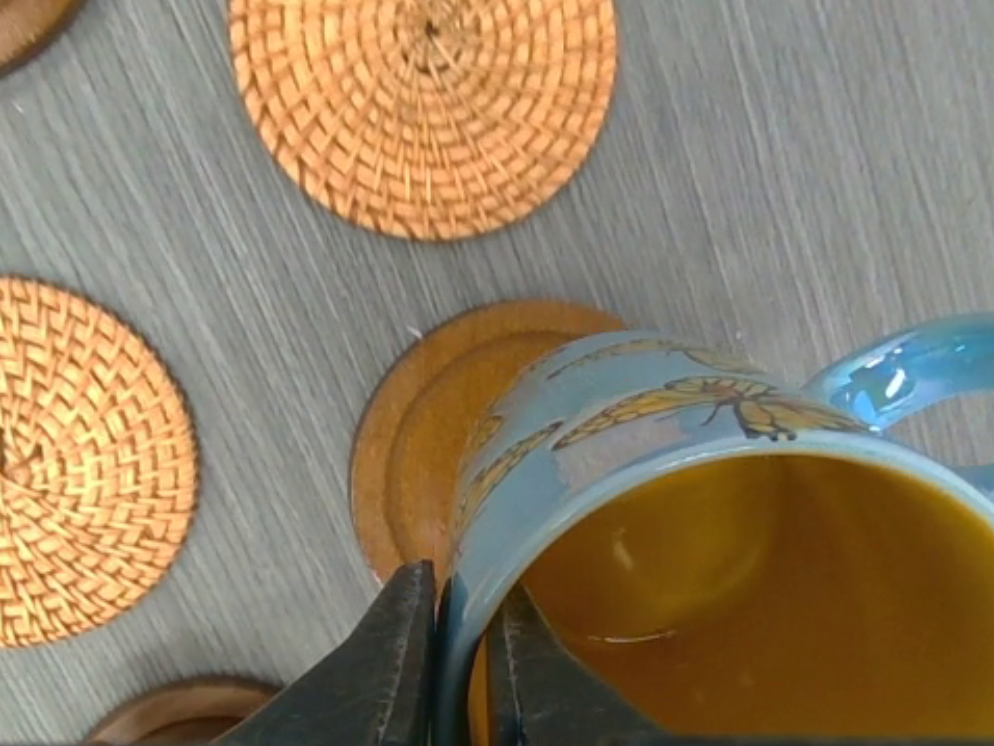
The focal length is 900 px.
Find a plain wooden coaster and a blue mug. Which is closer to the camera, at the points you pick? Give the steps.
Plain wooden coaster: at (412, 431), depth ≈ 25.7 cm
Blue mug: at (753, 587), depth ≈ 18.4 cm
Depths: 18.4 < 25.7
Closer to the camera: blue mug
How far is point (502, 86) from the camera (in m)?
0.249
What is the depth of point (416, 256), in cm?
25.8
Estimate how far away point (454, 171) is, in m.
0.249
